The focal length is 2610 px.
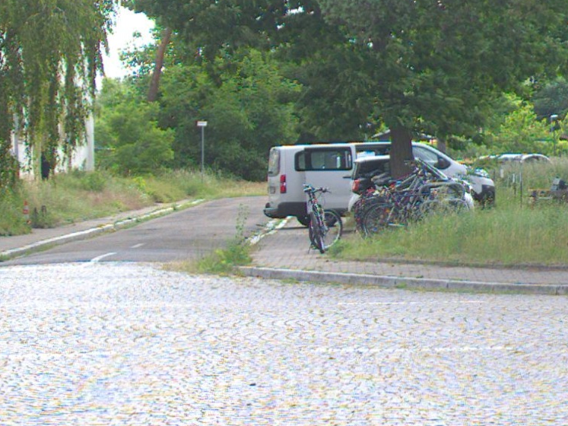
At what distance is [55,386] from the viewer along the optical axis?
1734 cm

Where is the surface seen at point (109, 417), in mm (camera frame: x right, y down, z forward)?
(-993, 1161, 15002)

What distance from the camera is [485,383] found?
17.0m

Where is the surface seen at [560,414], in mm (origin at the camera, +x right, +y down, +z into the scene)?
(1563, 1136, 14694)

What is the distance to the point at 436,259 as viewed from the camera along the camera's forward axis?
111 ft

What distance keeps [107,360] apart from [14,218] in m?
34.7

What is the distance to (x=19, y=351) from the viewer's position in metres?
20.0

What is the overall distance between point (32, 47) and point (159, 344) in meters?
40.4

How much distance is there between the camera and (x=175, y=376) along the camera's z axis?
17.8 metres

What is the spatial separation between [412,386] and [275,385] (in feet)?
2.90

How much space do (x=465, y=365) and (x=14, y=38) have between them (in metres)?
42.8

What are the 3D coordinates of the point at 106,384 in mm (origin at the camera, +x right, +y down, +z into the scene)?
(-1177, 1132, 17414)

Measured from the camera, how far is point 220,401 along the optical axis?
52.3ft

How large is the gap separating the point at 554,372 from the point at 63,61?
43311 mm

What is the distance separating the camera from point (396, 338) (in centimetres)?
2093

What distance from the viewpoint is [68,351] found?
20.2m

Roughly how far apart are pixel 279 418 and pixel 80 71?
47.8m

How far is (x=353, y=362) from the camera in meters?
18.9
